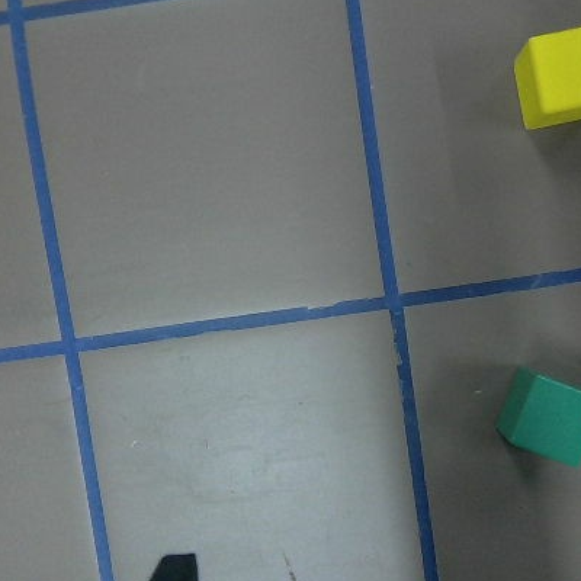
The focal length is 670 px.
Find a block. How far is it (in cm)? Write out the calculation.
Location: (564, 70)
Edge pixels: (556, 33), (574, 119)
Apparent span = √((574 - 556)² + (119 - 33)²) = 88 px
True span ≈ 5.6 cm
Distance = focal length · true span / apparent span = 670 · 5.6 / 88 = 42.6 cm
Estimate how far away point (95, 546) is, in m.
0.501
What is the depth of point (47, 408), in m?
0.495
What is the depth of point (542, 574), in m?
0.499
